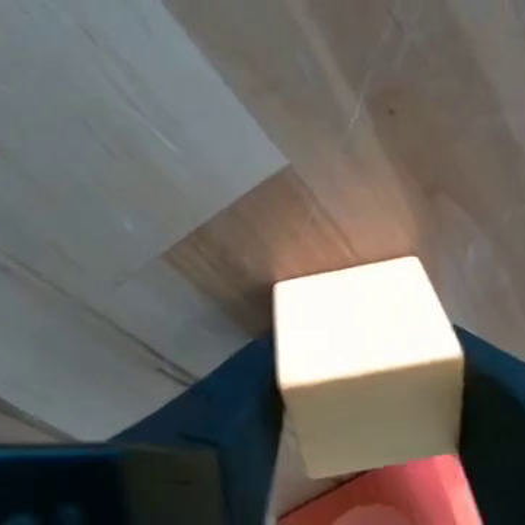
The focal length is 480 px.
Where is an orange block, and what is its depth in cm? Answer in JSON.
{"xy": [416, 493], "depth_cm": 13.7}
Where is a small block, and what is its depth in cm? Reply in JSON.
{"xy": [366, 344], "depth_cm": 8.4}
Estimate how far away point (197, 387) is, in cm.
7.5
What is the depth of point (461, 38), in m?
0.079
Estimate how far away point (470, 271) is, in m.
0.109
